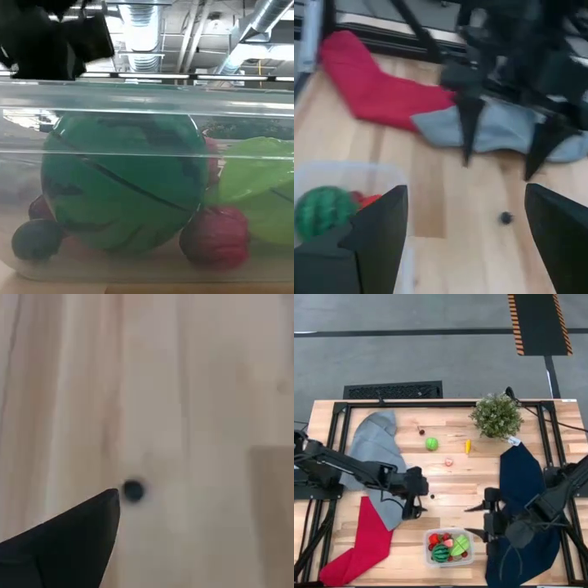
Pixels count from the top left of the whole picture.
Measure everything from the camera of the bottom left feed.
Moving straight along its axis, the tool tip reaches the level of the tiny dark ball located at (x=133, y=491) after 61 millimetres.
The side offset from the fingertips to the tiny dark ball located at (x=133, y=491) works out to 43 millimetres to the left.
